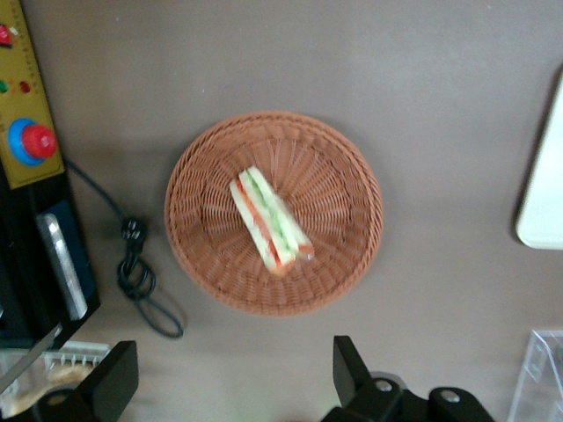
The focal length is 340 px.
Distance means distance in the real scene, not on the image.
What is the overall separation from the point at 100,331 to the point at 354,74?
597mm

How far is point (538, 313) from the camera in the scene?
1.816 feet

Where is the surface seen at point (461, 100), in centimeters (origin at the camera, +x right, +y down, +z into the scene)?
(23.6, -15.3, 45.1)

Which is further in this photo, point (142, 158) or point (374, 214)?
point (142, 158)

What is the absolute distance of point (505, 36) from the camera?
42.4 cm

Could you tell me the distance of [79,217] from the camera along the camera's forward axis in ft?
1.748

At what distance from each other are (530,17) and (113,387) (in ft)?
1.830

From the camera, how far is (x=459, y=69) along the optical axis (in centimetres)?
43.9

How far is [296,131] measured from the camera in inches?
17.25

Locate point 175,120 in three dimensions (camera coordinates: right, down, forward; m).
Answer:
(-0.152, -0.132, 0.477)

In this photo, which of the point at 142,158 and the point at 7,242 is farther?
the point at 142,158

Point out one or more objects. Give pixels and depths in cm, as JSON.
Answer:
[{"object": "wicker basket", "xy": [351, 166], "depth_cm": 44.2}, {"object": "wrapped sandwich", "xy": [270, 220], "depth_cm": 41.9}]

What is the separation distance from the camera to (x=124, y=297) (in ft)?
1.903

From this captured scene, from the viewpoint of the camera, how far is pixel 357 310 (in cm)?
56.7

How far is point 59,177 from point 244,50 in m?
0.314

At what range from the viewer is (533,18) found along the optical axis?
1.368 ft

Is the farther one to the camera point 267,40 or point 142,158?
point 142,158

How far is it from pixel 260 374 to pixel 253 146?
1.363ft
